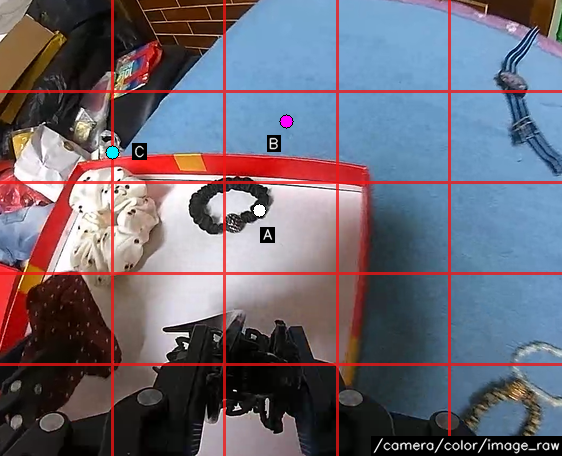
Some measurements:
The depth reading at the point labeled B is 11.6 inches.
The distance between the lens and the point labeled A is 9.2 inches.
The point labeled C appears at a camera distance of 30.4 inches.
